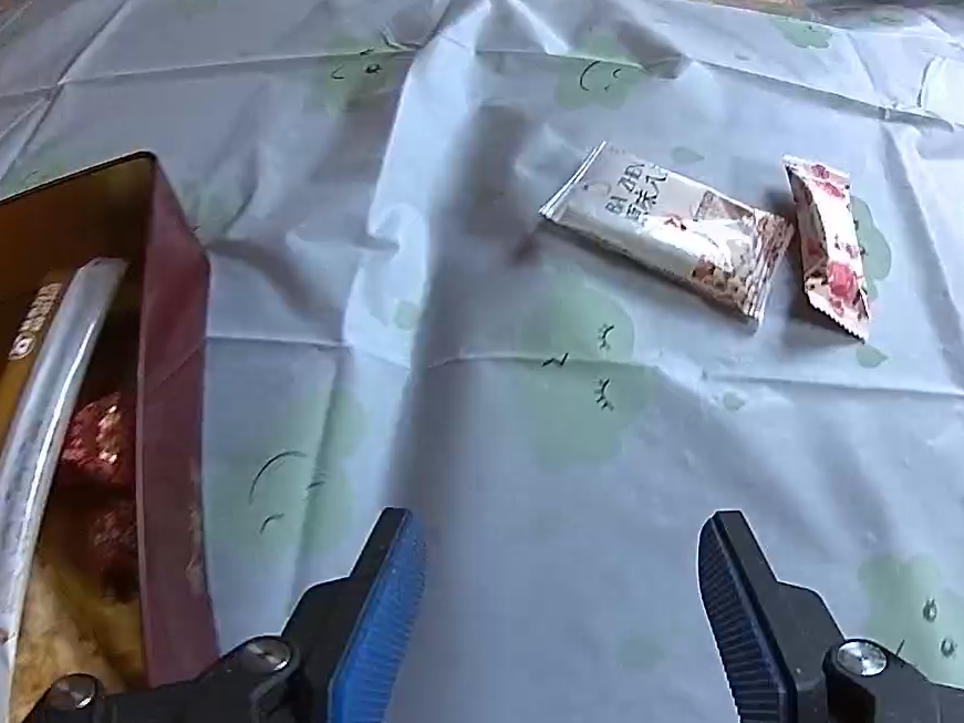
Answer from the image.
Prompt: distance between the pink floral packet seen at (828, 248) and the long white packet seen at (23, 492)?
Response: 29.0 cm.

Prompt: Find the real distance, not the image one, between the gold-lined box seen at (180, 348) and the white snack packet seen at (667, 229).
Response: 17.5 cm.

